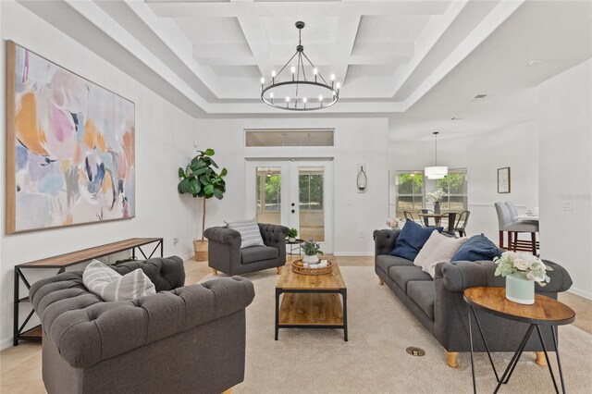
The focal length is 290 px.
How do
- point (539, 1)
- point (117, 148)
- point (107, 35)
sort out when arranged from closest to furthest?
1. point (539, 1)
2. point (107, 35)
3. point (117, 148)

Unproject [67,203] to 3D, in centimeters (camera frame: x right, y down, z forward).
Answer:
(-228, 7, 292)

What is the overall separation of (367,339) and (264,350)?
889mm

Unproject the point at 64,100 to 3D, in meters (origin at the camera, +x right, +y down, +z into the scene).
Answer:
(-2.27, -0.95, 2.88)

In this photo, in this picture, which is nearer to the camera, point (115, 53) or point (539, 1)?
point (539, 1)

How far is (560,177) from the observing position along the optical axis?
392cm

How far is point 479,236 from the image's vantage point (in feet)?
8.59

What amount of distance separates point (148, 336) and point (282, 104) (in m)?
5.13

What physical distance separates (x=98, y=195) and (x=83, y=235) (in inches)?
18.4

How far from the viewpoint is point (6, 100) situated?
92.7 inches

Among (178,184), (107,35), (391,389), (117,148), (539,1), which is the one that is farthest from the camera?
(178,184)

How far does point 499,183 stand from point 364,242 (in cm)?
432

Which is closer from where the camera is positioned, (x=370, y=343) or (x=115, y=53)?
(x=370, y=343)

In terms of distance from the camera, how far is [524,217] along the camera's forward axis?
5.59m

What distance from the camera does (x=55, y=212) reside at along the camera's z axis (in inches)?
110

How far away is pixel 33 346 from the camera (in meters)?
2.45

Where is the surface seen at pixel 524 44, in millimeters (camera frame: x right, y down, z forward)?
(2439, -1621, 3125)

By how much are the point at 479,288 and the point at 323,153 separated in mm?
4454

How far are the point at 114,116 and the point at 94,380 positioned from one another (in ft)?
10.9

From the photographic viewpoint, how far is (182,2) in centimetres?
293

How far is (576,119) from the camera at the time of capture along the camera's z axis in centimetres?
369

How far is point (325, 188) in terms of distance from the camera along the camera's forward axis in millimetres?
6258

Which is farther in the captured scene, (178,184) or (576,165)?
(178,184)
